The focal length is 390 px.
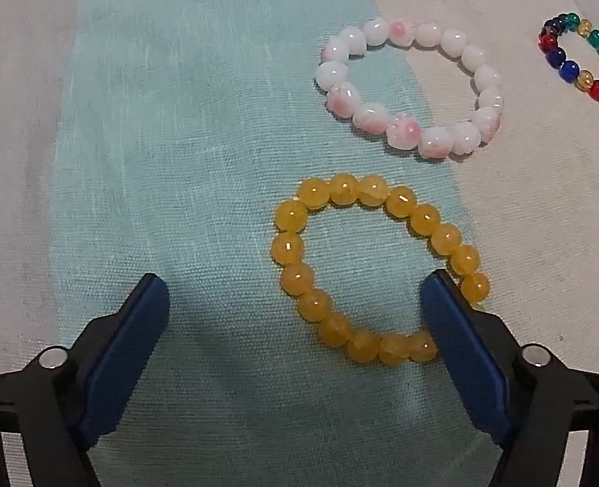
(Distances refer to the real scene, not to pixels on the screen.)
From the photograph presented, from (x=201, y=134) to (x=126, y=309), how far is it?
0.224 feet

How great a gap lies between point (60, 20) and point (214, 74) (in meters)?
0.10

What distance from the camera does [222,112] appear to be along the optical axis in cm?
13.4

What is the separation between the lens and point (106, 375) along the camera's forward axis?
7.5cm

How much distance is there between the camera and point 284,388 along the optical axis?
0.360 feet

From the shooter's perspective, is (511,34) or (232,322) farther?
(511,34)

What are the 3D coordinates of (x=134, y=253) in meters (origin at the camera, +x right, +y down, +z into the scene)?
(-0.052, 0.004, 0.118)

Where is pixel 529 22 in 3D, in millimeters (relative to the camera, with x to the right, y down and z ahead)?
(127, -114, 162)

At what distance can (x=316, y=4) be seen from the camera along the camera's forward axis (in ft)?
0.51

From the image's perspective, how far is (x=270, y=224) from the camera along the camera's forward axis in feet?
0.41

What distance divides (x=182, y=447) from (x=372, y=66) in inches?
5.91

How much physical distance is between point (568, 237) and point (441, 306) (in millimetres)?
70

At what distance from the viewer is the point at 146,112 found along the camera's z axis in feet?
0.44

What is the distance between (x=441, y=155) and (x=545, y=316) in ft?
0.23

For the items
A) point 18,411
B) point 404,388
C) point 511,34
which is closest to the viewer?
point 18,411

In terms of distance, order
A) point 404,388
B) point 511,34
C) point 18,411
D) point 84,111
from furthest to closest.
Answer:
point 511,34
point 84,111
point 404,388
point 18,411

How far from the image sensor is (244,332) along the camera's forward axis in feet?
0.37

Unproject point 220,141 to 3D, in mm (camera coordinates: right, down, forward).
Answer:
(-27, -35, 131)

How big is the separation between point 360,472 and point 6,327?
0.12 metres

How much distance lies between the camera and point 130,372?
0.09m

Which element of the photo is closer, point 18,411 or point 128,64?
point 18,411

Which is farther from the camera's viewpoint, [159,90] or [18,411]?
[159,90]

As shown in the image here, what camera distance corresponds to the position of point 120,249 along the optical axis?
118mm
